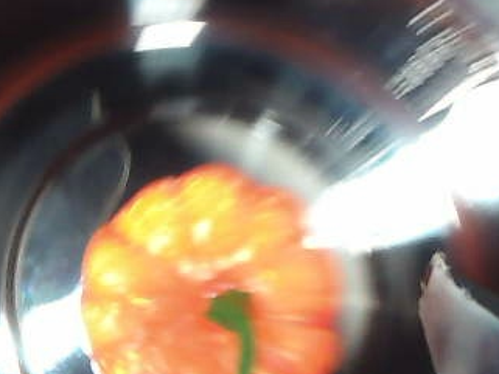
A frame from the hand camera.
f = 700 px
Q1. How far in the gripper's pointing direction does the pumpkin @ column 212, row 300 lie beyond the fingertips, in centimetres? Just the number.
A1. 4.5

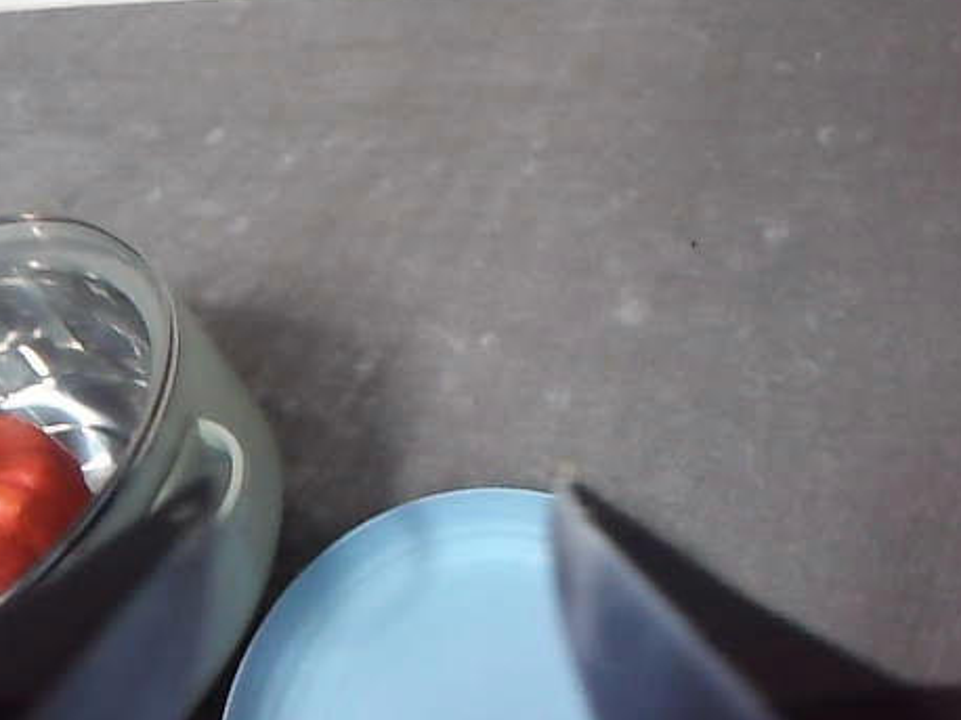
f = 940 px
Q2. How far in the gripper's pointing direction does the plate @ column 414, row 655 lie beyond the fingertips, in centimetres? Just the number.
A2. 20.5

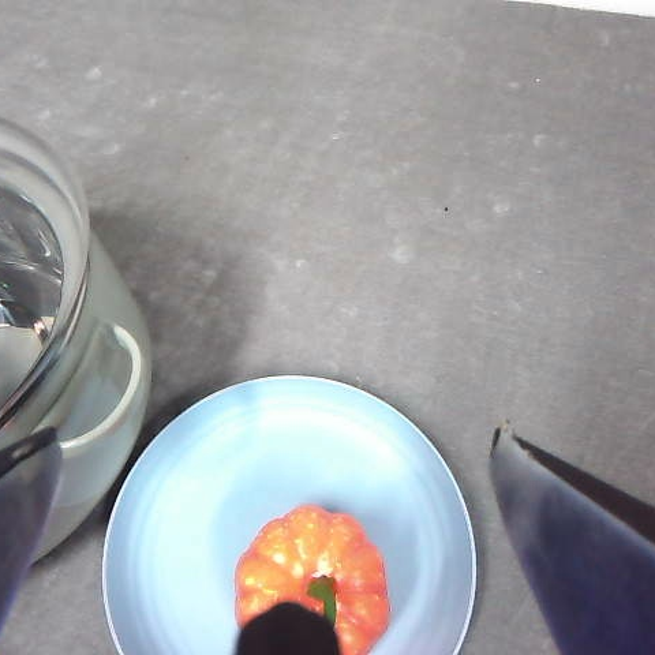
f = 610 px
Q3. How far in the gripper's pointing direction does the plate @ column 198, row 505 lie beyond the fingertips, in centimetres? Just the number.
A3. 19.1

